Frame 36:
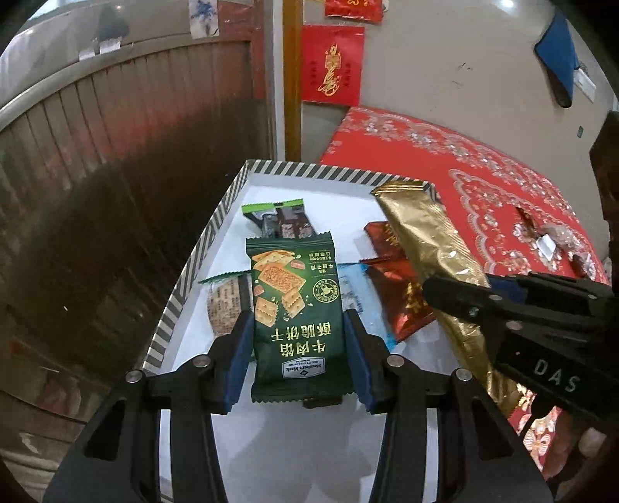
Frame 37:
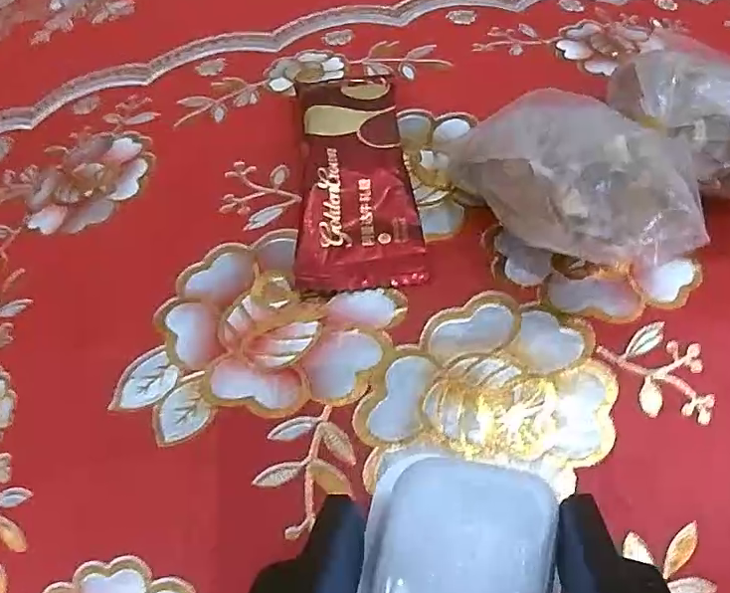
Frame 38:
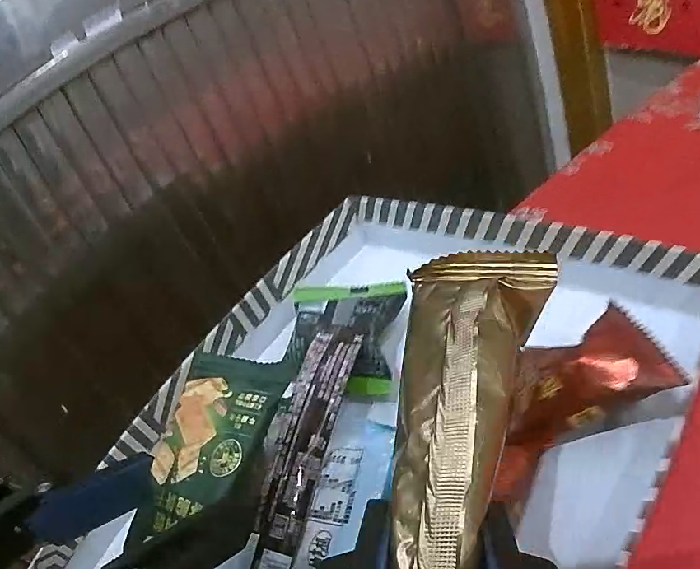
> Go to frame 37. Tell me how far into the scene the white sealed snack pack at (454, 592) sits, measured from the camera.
around 105mm
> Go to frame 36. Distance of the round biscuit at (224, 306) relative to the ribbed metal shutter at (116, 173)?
around 232mm
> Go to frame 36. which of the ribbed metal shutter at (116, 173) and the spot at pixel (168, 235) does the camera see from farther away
the spot at pixel (168, 235)
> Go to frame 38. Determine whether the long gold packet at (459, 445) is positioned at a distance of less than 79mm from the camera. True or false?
false
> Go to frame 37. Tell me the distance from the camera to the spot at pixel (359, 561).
around 108mm
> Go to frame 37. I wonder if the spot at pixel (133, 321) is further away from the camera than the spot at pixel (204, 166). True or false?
false
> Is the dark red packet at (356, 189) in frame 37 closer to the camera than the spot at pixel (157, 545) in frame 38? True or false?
false
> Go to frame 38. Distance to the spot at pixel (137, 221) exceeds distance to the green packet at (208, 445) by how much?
around 221mm
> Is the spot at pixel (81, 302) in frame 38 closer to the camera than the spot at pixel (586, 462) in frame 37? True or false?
false
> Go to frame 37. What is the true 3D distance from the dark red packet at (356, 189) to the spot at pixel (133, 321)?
around 71mm
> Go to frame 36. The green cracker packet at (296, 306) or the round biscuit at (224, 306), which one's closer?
the green cracker packet
